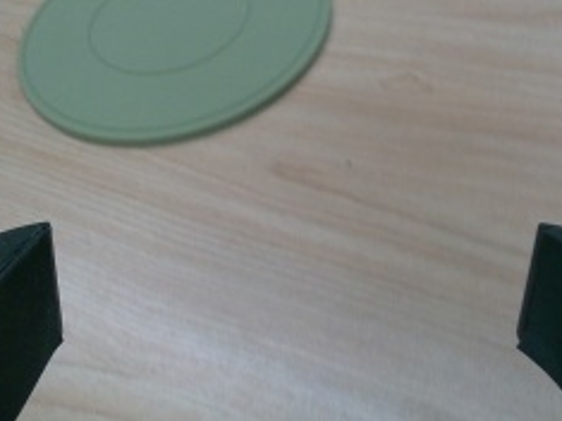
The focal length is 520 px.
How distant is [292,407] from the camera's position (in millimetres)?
159

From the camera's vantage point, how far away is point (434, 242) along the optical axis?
0.184 metres

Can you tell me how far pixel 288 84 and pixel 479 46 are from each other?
85mm

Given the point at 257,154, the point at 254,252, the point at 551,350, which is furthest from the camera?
the point at 257,154

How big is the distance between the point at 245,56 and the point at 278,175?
7.1cm

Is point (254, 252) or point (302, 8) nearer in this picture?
point (254, 252)

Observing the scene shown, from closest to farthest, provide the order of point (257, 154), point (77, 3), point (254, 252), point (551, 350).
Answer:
point (551, 350) < point (254, 252) < point (257, 154) < point (77, 3)

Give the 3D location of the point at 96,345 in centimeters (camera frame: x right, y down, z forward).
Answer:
(-6.3, 4.6, 17.4)

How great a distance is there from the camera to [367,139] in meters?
0.211

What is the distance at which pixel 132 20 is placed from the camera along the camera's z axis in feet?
0.874

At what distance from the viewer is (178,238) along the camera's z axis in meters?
0.194

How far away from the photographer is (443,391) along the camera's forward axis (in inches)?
6.22

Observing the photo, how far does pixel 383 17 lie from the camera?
0.249 m

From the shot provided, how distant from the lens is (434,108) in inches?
8.51

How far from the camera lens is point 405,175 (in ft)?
0.655

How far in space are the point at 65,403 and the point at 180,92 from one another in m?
0.138

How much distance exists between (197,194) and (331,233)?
5.5 centimetres

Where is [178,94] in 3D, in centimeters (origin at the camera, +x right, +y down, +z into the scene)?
(-4.7, -5.3, 23.3)

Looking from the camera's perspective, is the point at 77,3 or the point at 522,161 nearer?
the point at 522,161

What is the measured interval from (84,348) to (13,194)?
0.081 meters

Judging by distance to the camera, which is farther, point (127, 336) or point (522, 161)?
point (522, 161)

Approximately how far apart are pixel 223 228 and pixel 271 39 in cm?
10.4

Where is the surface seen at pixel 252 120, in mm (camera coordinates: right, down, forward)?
(-13, -38, 222)
